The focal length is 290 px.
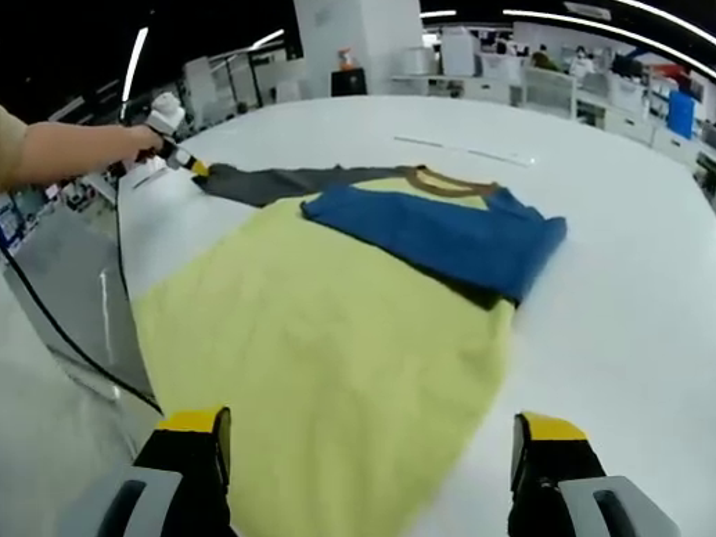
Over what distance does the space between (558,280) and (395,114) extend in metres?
0.73

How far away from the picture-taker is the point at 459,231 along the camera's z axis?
0.901 ft

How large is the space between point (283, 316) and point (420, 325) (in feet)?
0.36

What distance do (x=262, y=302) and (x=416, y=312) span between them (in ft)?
0.44

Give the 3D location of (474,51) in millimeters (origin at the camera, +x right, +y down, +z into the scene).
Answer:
(946, -1794, 1789)

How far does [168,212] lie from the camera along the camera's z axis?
19.48 inches

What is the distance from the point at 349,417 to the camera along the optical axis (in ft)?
0.52

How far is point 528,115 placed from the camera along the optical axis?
688mm

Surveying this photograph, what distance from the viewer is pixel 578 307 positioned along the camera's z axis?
0.615ft

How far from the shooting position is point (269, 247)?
1.042ft

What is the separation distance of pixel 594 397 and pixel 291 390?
0.20m

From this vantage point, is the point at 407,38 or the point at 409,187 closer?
the point at 409,187

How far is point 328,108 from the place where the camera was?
103.3 centimetres

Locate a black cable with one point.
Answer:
(49, 317)

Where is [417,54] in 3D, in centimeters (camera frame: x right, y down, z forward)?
(52.2, -191.4, 207.1)

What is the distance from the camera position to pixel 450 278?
0.23m

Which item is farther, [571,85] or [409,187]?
[571,85]

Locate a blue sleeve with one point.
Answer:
(436, 234)

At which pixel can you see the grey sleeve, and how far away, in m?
(279,181), 0.474 m
